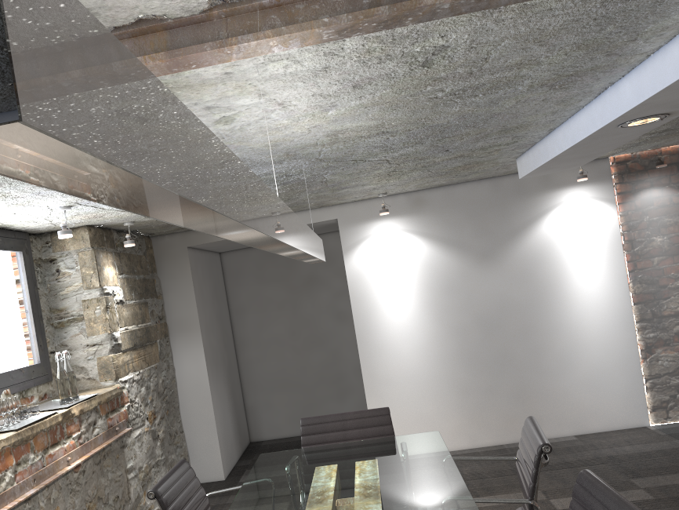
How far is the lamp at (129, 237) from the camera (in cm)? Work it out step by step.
Edge pixels: (127, 222), (129, 247)
Actual size ≈ 17.6 cm
Apparent size = √((129 - 127)² + (247 - 222)²) = 25 px
Focal length ≈ 700 px
Distance = focal length · actual size / apparent size = 700 · 17.6 / 25 = 492.8 cm
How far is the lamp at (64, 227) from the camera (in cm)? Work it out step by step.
Edge pixels: (64, 205), (65, 239)
Actual size ≈ 18.2 cm
Apparent size = √((65 - 64)² + (239 - 205)²) = 34 px
Distance = focal length · actual size / apparent size = 700 · 18.2 / 34 = 374.7 cm
